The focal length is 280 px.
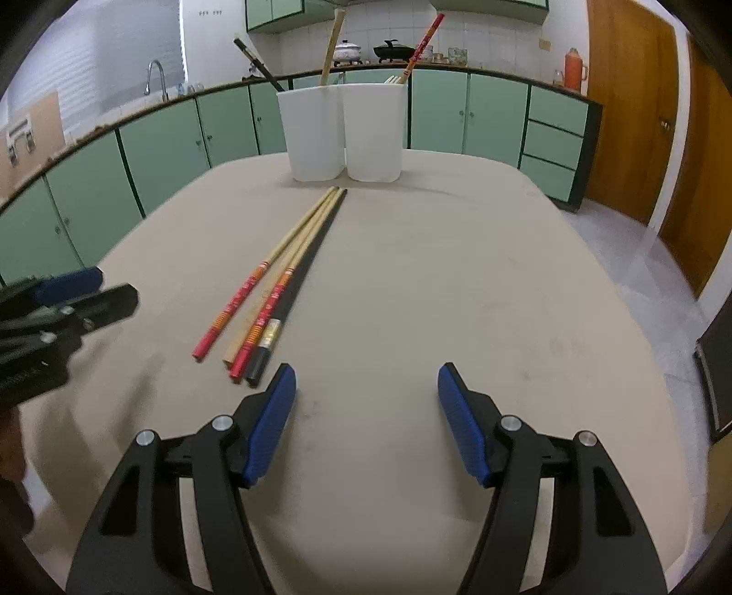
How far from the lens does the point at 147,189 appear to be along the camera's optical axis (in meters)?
1.023

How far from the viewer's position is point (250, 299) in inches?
6.88

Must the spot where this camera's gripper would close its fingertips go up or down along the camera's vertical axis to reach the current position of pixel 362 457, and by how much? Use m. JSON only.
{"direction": "down", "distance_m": 0.029}

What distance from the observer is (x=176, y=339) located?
150mm

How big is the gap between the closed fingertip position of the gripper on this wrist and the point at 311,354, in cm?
3.4

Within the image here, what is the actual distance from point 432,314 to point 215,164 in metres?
1.712

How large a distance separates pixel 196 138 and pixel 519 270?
167.1 cm

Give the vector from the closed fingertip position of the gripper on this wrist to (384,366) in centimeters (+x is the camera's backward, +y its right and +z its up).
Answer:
(-0.8, 0.8, 0.3)

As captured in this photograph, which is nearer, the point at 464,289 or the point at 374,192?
the point at 464,289

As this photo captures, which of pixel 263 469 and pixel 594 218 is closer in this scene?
pixel 263 469

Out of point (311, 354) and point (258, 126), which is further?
point (258, 126)

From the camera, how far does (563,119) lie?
3.452 feet

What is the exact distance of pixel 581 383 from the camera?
0.118 m

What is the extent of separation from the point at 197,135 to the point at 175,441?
168.6 cm

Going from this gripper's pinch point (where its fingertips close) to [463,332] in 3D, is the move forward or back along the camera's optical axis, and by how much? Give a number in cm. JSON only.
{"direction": "forward", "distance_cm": 2.1}

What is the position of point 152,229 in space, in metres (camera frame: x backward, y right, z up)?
(-0.278, -0.278, 0.091)

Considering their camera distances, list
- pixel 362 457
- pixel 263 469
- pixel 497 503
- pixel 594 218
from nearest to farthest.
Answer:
pixel 497 503 < pixel 263 469 < pixel 362 457 < pixel 594 218

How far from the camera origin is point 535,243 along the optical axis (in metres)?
0.216

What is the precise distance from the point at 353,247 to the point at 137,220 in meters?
1.477

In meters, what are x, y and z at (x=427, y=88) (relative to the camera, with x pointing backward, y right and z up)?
(-1.316, 0.368, 1.280)

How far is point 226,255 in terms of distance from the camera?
0.215 meters

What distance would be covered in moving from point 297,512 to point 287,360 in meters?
0.077

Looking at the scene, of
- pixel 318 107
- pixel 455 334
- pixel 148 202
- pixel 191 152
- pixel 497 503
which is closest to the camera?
pixel 497 503

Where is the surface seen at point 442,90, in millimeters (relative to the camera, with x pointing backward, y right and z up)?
(-1291, 447, 1249)

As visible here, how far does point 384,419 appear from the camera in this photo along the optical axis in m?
0.117

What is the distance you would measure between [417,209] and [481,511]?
0.805 feet

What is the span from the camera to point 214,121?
47.36 inches
